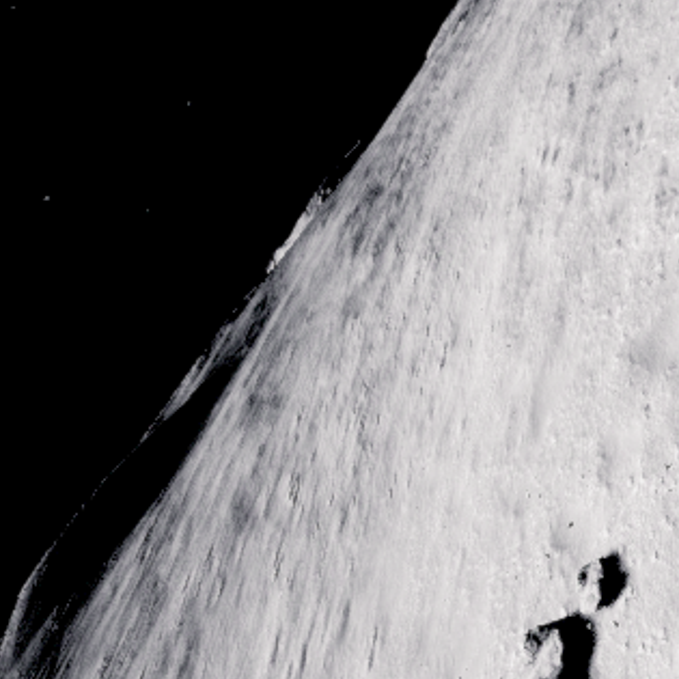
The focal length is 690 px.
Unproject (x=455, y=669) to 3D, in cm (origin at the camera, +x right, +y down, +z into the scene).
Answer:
(153, 452, 960)

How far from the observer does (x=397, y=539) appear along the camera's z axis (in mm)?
14365

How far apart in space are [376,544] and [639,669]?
389 inches

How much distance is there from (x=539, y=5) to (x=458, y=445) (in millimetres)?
20101

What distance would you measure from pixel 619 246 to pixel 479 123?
18.0 meters

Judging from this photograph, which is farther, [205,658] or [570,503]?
[205,658]

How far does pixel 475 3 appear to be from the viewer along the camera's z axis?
238 ft

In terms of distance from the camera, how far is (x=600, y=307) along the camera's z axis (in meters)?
9.56

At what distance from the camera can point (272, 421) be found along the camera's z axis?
39.2 meters

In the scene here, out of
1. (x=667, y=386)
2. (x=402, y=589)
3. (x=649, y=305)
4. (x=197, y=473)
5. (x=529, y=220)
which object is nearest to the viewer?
(x=667, y=386)

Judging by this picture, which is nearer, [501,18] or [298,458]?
[298,458]

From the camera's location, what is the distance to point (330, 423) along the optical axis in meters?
26.2

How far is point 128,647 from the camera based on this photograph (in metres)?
42.9

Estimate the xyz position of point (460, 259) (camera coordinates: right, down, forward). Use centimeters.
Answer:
(305, -208, 1916)

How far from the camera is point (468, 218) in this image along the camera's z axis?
20492 millimetres

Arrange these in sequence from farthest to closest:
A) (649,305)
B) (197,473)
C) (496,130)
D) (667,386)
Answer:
(197,473)
(496,130)
(649,305)
(667,386)

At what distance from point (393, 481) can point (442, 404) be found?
249cm

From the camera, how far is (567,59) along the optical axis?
57.3 ft

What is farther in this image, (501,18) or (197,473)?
(197,473)

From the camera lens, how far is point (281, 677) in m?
18.5

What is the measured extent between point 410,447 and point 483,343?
132 inches

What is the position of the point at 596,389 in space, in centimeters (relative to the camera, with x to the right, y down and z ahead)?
(295, 61, 872)

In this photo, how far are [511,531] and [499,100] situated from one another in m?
18.9
